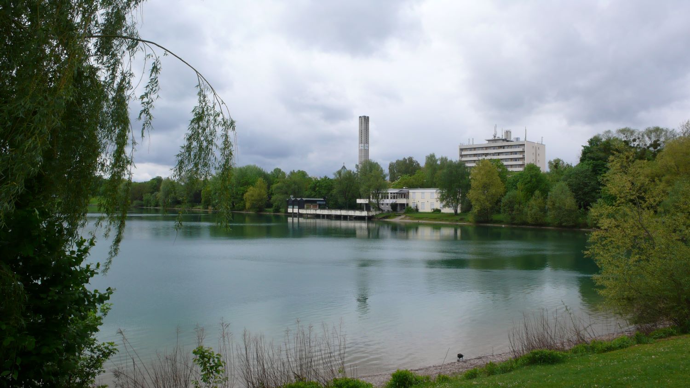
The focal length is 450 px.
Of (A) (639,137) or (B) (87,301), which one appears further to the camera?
(A) (639,137)

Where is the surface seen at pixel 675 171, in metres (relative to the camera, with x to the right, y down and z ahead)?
(25.44, -1.76, 34.94)

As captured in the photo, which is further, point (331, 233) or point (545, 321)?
point (331, 233)

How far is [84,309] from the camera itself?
6277 millimetres

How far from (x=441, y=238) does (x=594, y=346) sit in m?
38.3

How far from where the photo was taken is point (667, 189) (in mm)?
29812

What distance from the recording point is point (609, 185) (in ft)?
58.1

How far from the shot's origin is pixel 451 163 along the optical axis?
73.9m

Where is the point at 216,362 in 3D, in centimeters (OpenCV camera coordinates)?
(-240, 315, 848)

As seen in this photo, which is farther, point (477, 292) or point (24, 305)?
point (477, 292)

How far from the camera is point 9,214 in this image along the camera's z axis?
5.28 metres

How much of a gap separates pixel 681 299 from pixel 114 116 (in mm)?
15001

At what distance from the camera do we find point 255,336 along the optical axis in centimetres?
1320

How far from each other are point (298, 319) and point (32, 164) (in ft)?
42.2

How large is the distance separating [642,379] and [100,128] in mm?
9603

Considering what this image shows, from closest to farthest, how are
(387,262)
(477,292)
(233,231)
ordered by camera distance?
1. (477,292)
2. (387,262)
3. (233,231)

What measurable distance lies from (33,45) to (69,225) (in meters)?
2.63

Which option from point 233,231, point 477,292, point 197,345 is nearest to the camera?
point 197,345

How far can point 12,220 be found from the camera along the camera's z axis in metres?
5.33

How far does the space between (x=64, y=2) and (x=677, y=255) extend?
15.8 meters

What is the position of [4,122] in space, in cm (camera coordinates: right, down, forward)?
(-392, -82, 523)

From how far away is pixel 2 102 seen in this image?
5.33 meters

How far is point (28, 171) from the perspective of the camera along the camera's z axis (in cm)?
518
